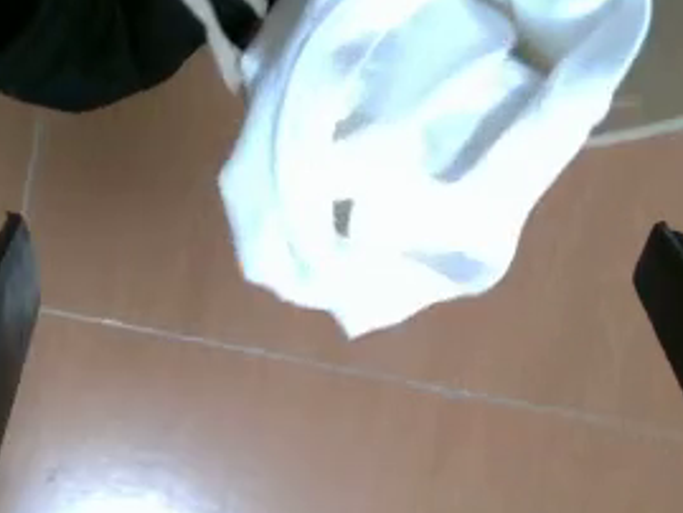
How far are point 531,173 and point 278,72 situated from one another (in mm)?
121

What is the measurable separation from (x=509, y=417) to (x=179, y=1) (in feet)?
1.78

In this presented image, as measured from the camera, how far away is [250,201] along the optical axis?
0.40m

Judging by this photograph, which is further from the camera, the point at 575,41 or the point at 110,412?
the point at 110,412

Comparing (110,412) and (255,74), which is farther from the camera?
(110,412)

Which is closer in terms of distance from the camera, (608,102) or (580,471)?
(608,102)

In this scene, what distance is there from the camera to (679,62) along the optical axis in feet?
1.39

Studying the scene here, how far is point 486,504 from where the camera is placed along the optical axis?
779 mm

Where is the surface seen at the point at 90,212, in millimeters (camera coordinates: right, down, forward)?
(-213, -37, 690)

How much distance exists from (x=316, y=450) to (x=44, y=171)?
13.46 inches

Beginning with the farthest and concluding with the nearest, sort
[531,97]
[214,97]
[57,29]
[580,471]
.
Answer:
[580,471], [214,97], [531,97], [57,29]

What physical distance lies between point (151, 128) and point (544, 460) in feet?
1.55

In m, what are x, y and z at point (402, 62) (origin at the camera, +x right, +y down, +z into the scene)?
(0.026, -0.083, 0.363)

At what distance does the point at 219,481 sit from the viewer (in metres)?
0.73

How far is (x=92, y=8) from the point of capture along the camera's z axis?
336mm

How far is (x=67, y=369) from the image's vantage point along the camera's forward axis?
69.9cm

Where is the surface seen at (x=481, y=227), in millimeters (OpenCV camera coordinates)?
(65, -13, 397)

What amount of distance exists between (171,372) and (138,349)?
0.04m

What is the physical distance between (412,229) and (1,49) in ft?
0.65

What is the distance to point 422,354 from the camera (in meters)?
0.75

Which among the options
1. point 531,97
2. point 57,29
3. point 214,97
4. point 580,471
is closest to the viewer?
point 57,29

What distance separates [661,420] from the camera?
2.627 feet

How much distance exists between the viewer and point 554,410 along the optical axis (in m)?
0.78
